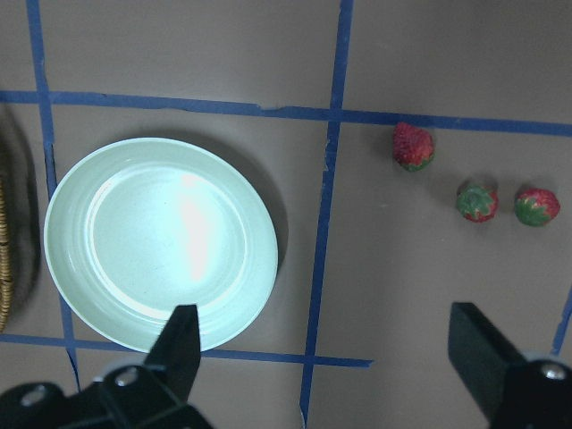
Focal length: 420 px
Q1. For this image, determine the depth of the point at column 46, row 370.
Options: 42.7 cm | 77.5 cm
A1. 42.7 cm

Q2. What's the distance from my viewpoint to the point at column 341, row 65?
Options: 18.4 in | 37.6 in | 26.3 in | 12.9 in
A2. 12.9 in

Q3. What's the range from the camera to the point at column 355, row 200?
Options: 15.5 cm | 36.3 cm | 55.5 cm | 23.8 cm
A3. 36.3 cm

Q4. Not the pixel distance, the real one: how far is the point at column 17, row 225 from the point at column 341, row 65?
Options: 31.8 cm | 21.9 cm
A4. 31.8 cm

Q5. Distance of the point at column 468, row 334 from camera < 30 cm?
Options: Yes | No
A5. Yes

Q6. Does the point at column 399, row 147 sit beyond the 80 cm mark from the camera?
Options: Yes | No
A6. No

